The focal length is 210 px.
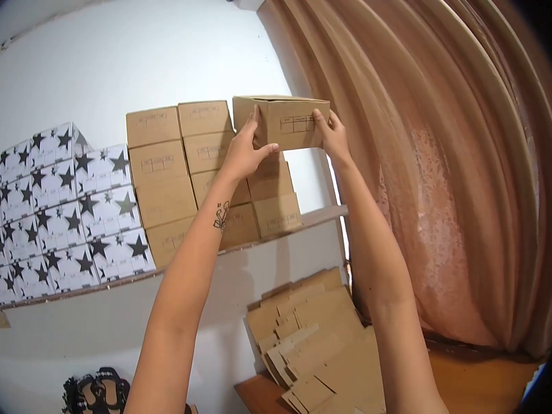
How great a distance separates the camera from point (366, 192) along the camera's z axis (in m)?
0.312

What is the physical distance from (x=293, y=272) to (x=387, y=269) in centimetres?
73.1

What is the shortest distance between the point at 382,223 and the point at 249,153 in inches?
9.13

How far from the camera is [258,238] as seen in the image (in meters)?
0.557

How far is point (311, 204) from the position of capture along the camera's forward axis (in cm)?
101.9

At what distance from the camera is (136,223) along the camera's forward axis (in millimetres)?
403

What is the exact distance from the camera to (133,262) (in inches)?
15.47

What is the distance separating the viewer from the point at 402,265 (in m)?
0.236

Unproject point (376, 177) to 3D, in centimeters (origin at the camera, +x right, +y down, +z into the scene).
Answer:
(40.9, -11.7, 79.1)

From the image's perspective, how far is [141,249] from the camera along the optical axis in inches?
16.01

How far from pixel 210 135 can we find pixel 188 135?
59mm

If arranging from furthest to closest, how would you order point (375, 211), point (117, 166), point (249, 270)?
point (249, 270) → point (117, 166) → point (375, 211)

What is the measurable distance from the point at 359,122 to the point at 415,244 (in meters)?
0.514

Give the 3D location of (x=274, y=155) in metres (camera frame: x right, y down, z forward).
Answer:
(-0.003, -0.148, 0.606)

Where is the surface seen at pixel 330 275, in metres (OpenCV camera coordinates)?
(0.275, 0.339, 1.003)

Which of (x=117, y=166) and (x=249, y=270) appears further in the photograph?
(x=249, y=270)

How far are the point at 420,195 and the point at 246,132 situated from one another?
0.617m

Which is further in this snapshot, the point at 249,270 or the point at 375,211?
the point at 249,270

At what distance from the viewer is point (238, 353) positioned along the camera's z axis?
772 millimetres

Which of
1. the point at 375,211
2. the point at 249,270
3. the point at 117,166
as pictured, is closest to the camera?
the point at 375,211

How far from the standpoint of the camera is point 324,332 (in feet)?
2.688

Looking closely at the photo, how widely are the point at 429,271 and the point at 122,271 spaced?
0.949 metres
